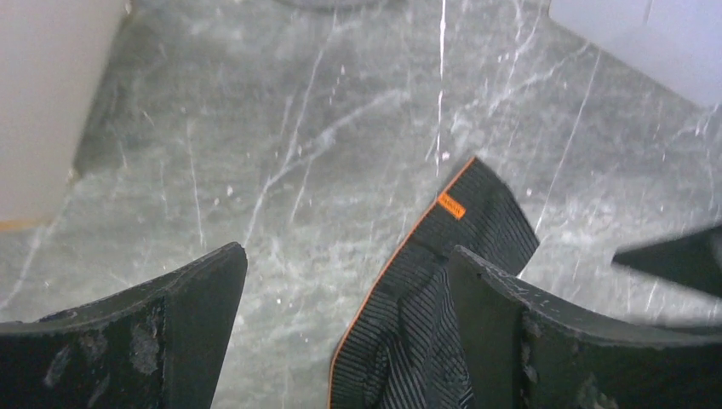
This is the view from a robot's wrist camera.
### Judging from the image, how far is the point at (154, 211) from the point at (621, 135)?
a. 147.8 centimetres
b. 51.5 centimetres
c. 73.2 centimetres
d. 104.0 centimetres
b. 51.5 centimetres

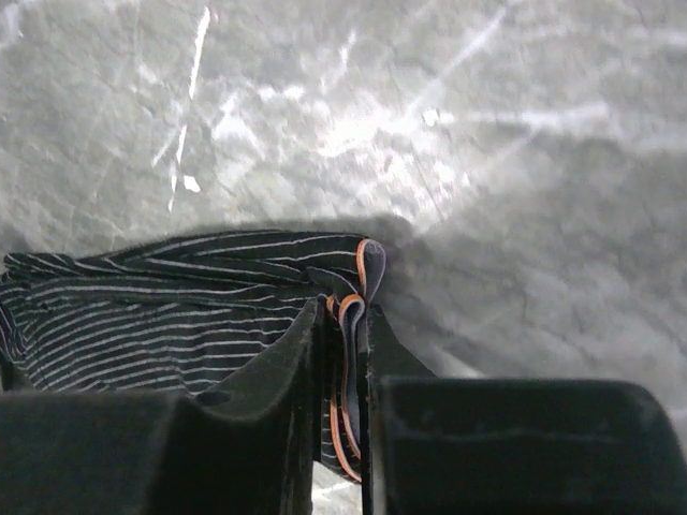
### Judging from the image, how far is the point at (414, 78) from the point at (62, 56)?
a. 16.7 centimetres
b. 35.2 centimetres
a. 16.7 centimetres

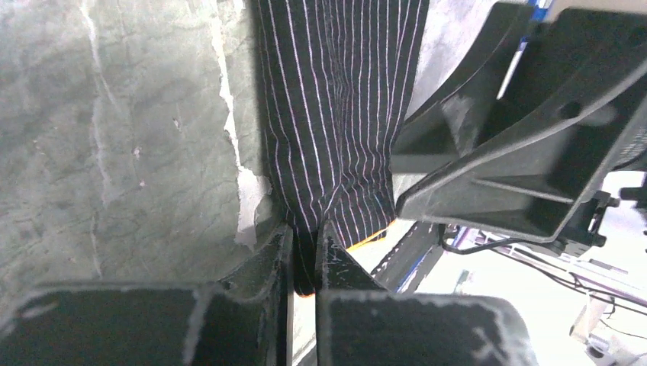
### Judging from the image, how far is the point at (597, 282) from the point at (580, 168)?
a. 69.0 centimetres
b. 15.1 centimetres
c. 7.1 centimetres
d. 32.3 centimetres
a. 69.0 centimetres

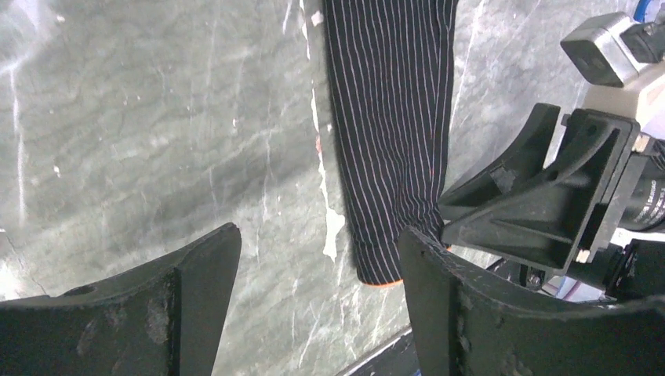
### Judging from the image, how far is the point at (397, 23) from the point at (231, 360)?
a. 44.4 centimetres
b. 23.4 centimetres
b. 23.4 centimetres

